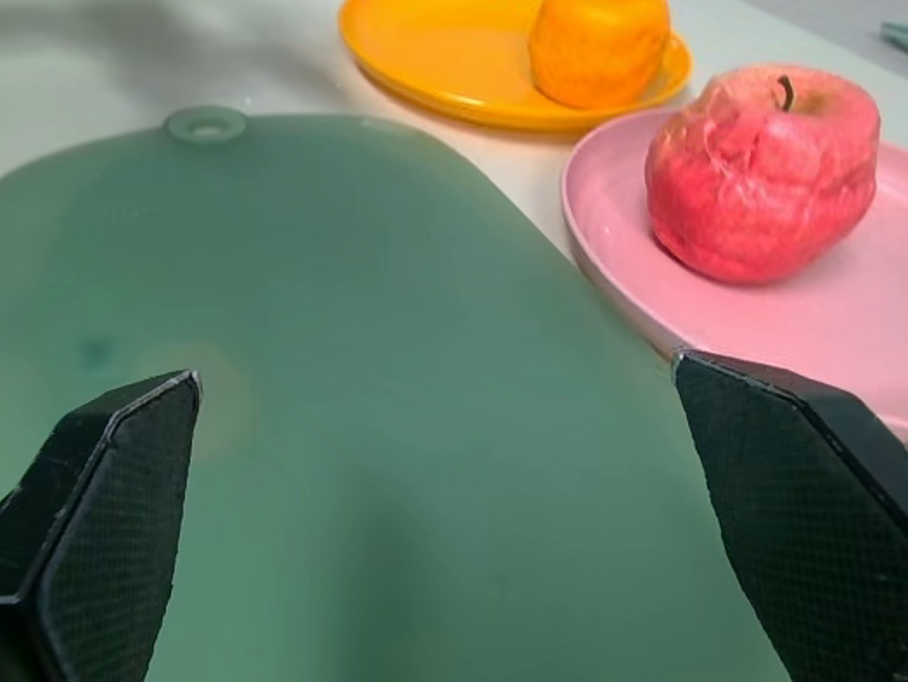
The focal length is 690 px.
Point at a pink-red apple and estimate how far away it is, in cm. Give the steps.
Location: (761, 172)
Opposite edges: (750, 282), (770, 67)
Apparent size = √((770 − 750)² + (282 − 67)²) = 216 px
True size ≈ 7.9 cm
Depth = focal length × true size ÷ apparent size = 690 × 7.9 ÷ 216 = 25.2 cm
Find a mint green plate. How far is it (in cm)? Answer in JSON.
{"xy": [454, 558], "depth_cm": 17.9}
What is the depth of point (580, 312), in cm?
25.1
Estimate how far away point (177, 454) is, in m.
0.091
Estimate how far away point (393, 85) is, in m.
0.363
